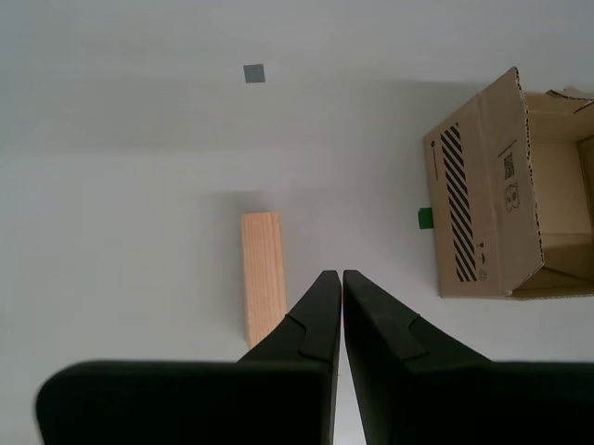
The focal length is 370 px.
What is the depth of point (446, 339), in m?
0.065
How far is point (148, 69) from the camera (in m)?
0.401
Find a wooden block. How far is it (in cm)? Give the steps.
Position in the image: (261, 227)
Opposite edges: (245, 280), (284, 279)
Size in pixels = sqrt((284 - 245)**2 + (280 - 279)**2) = 39 px
True size ~ 3.5 cm
Depth = focal length * true size / size in pixels = 370 * 3.5 / 39 = 33.2 cm
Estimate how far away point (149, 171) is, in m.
0.386
